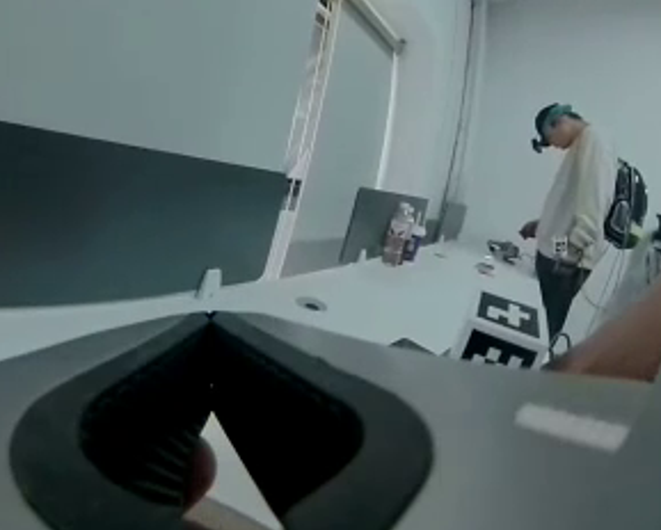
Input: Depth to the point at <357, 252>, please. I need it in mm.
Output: 1145 mm
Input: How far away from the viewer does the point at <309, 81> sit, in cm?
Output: 105.1 cm
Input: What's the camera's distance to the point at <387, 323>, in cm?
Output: 79.9 cm
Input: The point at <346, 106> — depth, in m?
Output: 1.288 m
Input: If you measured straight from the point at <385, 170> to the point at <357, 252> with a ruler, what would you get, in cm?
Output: 78.4 cm
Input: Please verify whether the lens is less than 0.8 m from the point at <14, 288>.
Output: yes
